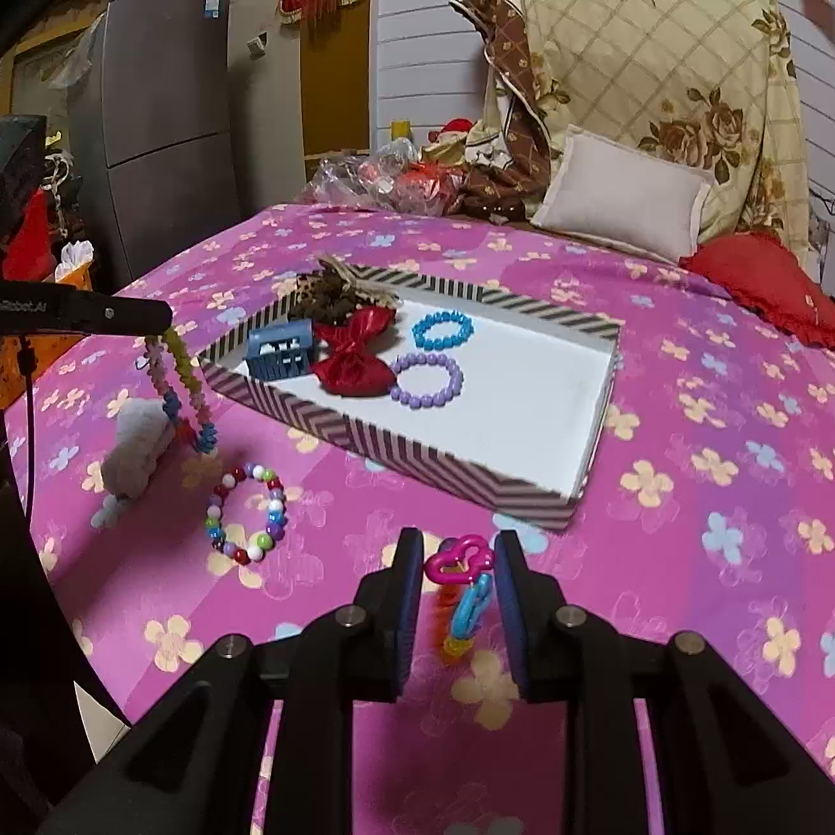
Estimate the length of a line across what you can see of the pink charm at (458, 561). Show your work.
Real size ≈ 1.4 cm
Opposite edges: (450, 548), (472, 583)
Size in the image = √((472 - 450)² + (583 - 548)²) = 41 px
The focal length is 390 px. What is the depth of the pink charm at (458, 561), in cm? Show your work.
Distance from the camera = focal length × real size / size in the image = 390 × 1.4 / 41 = 13.3 cm
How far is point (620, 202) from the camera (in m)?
0.76
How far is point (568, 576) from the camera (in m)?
0.21
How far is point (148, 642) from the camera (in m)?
0.16
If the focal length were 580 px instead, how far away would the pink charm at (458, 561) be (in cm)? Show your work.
Distance from the camera = focal length × real size / size in the image = 580 × 1.4 / 41 = 19.8 cm
